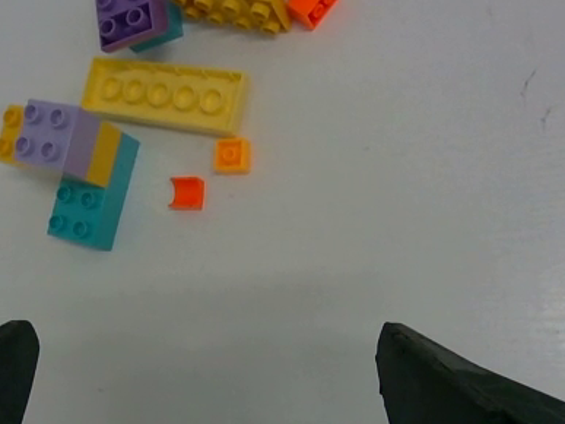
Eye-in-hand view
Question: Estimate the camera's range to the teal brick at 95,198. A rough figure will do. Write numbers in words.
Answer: Two hundred ninety-four millimetres

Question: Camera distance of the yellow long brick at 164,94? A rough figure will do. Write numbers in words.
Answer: Three hundred eleven millimetres

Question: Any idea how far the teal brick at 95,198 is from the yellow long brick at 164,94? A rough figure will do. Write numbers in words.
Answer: Sixty-seven millimetres

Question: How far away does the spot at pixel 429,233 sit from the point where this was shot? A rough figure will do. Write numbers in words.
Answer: Two hundred sixty-five millimetres

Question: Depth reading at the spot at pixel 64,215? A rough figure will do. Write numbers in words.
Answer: Three hundred millimetres

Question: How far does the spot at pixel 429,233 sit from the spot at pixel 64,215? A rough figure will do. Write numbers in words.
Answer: One hundred eighty-seven millimetres

